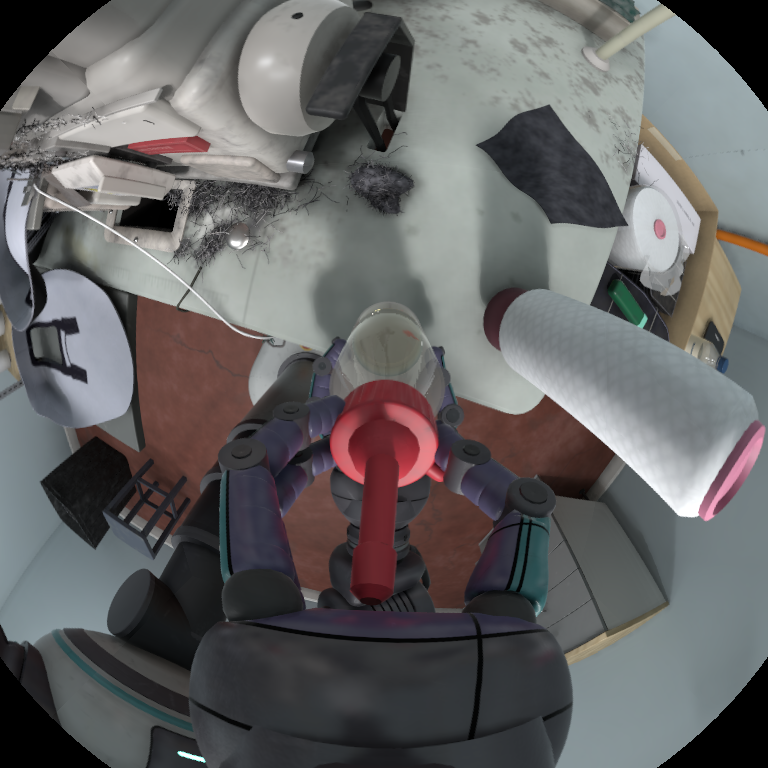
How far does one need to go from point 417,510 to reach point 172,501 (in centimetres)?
167.5

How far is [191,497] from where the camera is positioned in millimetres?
1390

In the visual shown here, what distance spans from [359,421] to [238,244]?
0.637ft

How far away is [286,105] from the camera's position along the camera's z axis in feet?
0.209

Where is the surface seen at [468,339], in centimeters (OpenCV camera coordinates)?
(6.8, -3.6, 21.9)

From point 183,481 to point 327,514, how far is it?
0.867m

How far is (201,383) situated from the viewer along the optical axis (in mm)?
1076

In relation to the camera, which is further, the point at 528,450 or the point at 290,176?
the point at 528,450

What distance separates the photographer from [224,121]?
0.069 metres

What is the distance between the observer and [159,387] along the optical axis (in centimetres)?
108.8

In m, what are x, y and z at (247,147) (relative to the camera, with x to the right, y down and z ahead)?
(-0.071, -0.123, 0.099)

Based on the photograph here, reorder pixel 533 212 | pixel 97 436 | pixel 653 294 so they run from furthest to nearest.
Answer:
pixel 97 436
pixel 653 294
pixel 533 212

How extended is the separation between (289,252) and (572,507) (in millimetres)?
1479

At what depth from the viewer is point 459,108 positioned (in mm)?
141

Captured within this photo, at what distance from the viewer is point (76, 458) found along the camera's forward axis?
1013 millimetres

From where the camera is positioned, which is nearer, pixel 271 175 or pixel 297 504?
pixel 271 175

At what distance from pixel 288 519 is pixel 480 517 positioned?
41.77 inches

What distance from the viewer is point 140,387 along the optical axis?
1091 mm

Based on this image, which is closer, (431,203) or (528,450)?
(431,203)

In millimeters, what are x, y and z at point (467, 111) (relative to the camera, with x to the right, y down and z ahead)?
(65, -213, 142)

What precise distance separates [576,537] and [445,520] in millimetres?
699

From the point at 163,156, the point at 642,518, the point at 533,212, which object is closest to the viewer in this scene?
the point at 163,156

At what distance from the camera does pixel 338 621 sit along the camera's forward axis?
26 millimetres
